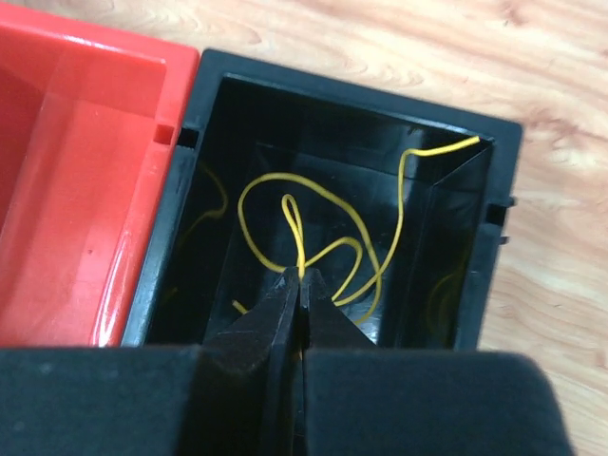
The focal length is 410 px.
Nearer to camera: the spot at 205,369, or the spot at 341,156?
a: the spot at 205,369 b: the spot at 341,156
a
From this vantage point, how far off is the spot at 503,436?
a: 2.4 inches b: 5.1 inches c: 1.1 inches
c
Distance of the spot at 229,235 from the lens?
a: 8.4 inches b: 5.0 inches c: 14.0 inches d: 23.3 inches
a
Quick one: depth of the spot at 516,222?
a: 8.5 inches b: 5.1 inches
a
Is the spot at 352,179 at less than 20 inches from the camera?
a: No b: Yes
b
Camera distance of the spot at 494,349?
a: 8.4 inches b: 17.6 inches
a
